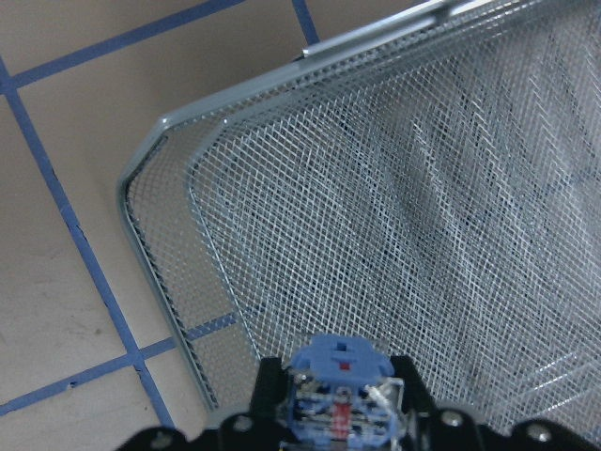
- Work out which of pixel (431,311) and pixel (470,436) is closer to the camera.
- pixel (470,436)
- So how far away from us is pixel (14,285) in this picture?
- 352 millimeters
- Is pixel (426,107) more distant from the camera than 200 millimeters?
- yep
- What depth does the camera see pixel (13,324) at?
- 356 millimeters
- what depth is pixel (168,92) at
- 344 millimeters
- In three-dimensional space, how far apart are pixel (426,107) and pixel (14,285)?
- 361 millimeters
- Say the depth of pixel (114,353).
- 365 millimeters
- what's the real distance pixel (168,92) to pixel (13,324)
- 228 millimeters
